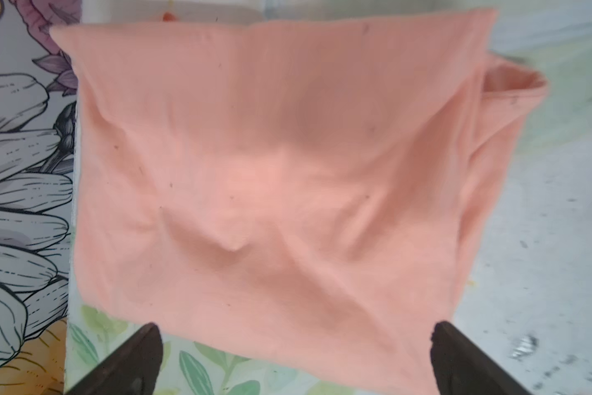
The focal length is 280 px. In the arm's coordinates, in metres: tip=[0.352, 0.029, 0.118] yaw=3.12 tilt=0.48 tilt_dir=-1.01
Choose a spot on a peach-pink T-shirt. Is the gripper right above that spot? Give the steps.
Peach-pink T-shirt: pixel (295, 155)
Where the gripper would land: (331, 264)
Gap right in the image ≈ -0.023 m
Gap up in the image ≈ 0.062 m
Image right, in the arm's axes = (cos(yaw), sin(yaw)) = (cos(3.12), sin(3.12)) = (-1.000, 0.022)
Image up, in the arm's axes = (-sin(yaw), cos(yaw)) = (-0.022, -1.000)
Move = gap right · image right + gap up · image up = -0.023 · (-1.000, 0.022) + 0.062 · (-0.022, -1.000) = (0.022, -0.063) m
New position = tip + move = (0.352, 0.029) + (0.022, -0.063) = (0.374, -0.034) m
Distance to move = √(0.022² + (-0.063)²) = 0.067 m
Lined up (within 0.02 m)? 0.067 ≥ 0.02, so no
